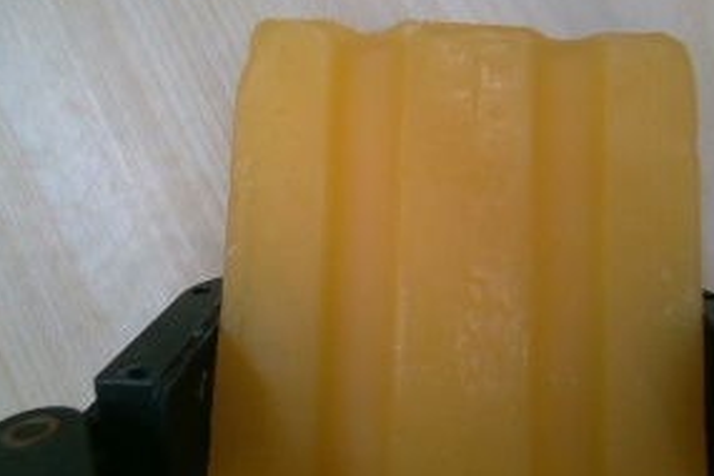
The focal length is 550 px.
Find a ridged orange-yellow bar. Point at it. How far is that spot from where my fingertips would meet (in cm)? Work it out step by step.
Where the fingertips would meet: at (433, 296), depth ≈ 11.2 cm
Ridged orange-yellow bar: at (462, 216), depth ≈ 7.5 cm
Forward = object depth - fingertip depth = 7.5 - 11.2 = -3.7 cm
Right of the fingertips ≈ 0.1 cm
Down from the fingertips ≈ -1.3 cm
Straight-line distance = √(forward² + right² + down²) = √((-3.7)² + 0.1² + (-1.3)²) = 3.9 cm
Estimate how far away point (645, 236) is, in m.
0.08
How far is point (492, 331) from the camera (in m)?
0.07
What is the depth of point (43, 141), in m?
0.12
